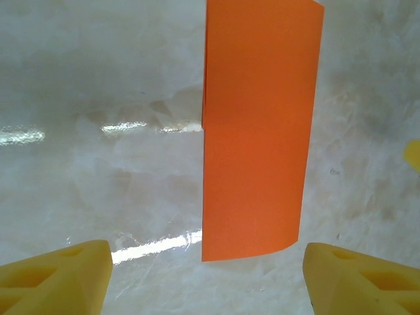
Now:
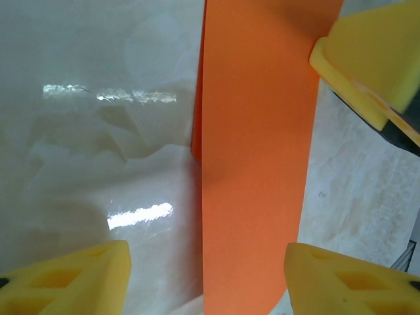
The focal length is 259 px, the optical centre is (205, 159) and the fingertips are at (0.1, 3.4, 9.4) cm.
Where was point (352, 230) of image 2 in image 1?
[383, 213]
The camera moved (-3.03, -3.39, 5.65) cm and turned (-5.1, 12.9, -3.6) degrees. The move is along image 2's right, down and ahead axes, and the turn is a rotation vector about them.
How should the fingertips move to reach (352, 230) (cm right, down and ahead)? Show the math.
Same point in image 1: (383, 213)
Lens distortion: small
Without the rotation = (383, 213) rotated by (5.1, -12.9, 3.6) degrees = (303, 193)
Shift in x = 303 − 352 = -49 px
Pixels from centre = 303 − 205 = 98 px
Depth = (focal length × move right − pixels from centre × move ahead) ÷ shift = (259 × (-3.03) − 98 × 5.65) ÷ (-49) = (-784.77 − 553.7) ÷ (-49) = -1338.47 ÷ (-49) = 27.3 cm
Right of the camera ≈ 15.7 cm
Down from the camera ≈ 7.5 cm
Offset = (right, down, depth) − fingertips = (15.7, 7.5, 27.3) − (0.1, 3.4, 9.4) = (15.6, 4.1, 17.9) cm
Between the fingers? no
